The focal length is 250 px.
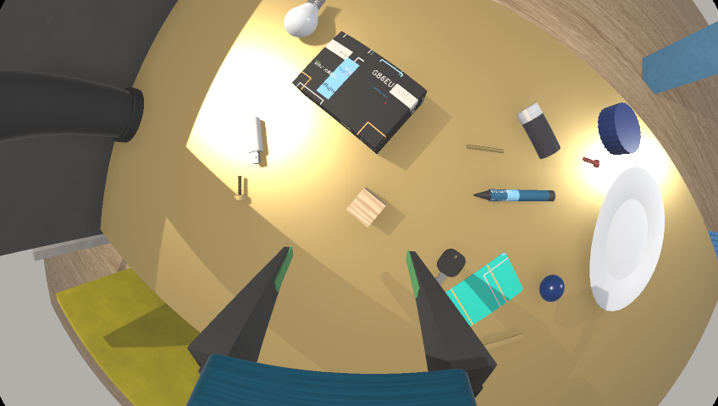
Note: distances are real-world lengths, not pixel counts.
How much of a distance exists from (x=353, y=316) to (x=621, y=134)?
1.198 ft

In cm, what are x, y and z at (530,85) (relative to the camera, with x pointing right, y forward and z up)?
(18.1, 20.6, 12.4)

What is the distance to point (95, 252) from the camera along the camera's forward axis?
51.16 inches

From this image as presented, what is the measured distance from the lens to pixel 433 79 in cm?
22.0

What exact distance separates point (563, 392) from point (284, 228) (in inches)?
18.61

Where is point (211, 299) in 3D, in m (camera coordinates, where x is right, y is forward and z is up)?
(-0.189, 0.271, -0.123)

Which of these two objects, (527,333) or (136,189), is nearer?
(527,333)

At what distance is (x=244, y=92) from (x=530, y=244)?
1.143 ft

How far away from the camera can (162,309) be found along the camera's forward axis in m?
0.399

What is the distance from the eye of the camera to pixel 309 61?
0.766ft

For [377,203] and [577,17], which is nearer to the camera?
[377,203]

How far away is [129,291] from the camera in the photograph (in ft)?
1.218

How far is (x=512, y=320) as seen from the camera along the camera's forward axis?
0.226 meters

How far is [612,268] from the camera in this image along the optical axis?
20.0 centimetres

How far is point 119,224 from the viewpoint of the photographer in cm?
29.1

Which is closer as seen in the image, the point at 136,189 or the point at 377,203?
the point at 377,203

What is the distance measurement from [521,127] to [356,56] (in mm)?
175

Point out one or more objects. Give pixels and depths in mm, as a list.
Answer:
- cube (366, 206): 213 mm
- marker (516, 195): 207 mm
- card (486, 289): 227 mm
- bolt (240, 190): 245 mm
- box (361, 90): 195 mm
- plug (254, 139): 235 mm
